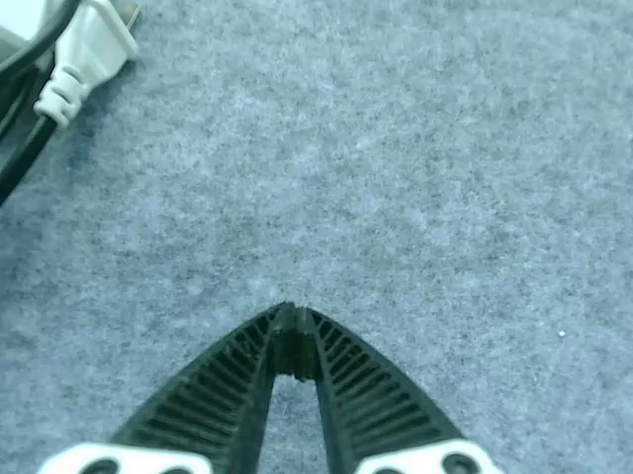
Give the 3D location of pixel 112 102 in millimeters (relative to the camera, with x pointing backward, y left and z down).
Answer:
(-148, 71, -45)

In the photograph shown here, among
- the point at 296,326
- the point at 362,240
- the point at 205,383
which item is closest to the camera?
the point at 205,383

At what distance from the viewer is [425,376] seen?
145mm

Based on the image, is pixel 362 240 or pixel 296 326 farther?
pixel 362 240

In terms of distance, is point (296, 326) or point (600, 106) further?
point (600, 106)

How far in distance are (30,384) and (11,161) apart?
0.066 metres

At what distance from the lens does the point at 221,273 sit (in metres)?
0.143

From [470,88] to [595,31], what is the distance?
0.058 m

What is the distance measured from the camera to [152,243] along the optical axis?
0.143 m

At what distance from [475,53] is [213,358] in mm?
140

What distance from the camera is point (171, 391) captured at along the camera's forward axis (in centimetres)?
9.1

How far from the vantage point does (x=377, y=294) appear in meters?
0.148

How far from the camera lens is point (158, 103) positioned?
0.149 metres

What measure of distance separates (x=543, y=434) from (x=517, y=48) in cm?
13.6

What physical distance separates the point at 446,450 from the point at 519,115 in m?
0.128

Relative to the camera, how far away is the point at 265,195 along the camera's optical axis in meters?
0.148

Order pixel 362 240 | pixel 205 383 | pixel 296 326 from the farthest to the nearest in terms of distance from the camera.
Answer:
pixel 362 240 → pixel 296 326 → pixel 205 383

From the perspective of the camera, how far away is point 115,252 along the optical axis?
0.463ft

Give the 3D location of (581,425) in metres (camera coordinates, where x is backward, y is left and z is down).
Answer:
(-0.147, -0.083, 0.062)

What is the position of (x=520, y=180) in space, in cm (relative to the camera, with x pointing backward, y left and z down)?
(-15.9, -6.8, -2.0)

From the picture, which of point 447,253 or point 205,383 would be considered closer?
point 205,383

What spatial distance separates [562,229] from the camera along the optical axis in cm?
15.7

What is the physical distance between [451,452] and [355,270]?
3.07 inches
